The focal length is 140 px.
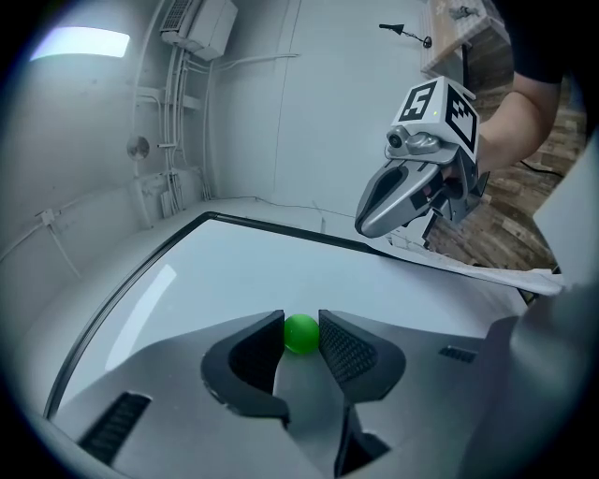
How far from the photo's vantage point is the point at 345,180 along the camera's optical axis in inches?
57.31

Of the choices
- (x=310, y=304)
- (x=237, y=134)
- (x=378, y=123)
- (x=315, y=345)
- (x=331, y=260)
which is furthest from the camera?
(x=237, y=134)

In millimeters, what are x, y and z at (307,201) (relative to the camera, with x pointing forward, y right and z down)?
(1655, 97, -466)

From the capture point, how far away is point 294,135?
4.287 ft

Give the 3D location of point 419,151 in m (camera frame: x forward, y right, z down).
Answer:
(0.109, 0.129, -0.096)

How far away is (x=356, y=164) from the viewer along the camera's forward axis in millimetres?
1353

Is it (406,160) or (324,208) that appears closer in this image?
(406,160)

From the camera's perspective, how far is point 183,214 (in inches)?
49.12

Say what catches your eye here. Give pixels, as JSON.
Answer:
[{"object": "air conditioner", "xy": [201, 27]}]

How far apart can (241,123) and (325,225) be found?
1.541 meters

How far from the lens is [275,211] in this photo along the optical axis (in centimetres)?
154.6

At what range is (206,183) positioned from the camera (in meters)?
1.547

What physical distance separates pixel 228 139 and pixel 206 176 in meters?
0.532

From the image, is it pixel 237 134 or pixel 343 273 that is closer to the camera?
pixel 343 273

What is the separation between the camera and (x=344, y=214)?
1.654 metres

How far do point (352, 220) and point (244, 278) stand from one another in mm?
1681

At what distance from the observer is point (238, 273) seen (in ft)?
0.447

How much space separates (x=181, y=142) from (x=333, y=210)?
1.888 m
